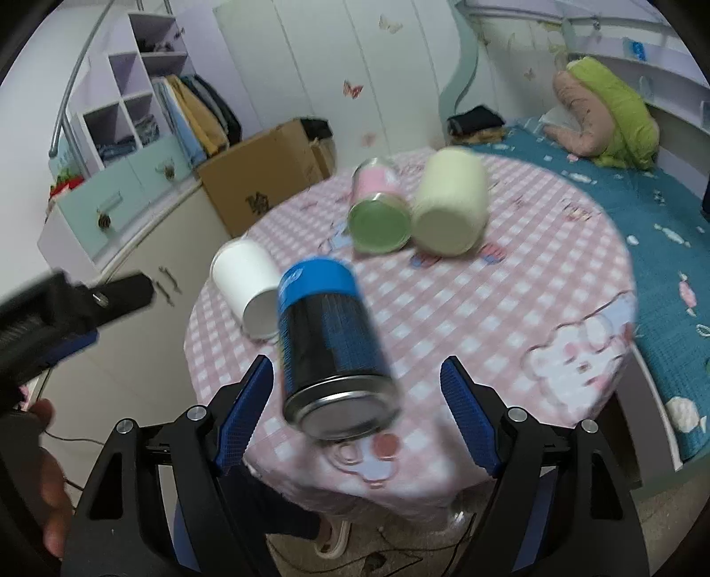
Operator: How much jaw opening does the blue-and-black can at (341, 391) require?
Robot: 5.3 cm
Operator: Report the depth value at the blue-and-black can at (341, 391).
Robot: 11.7 cm
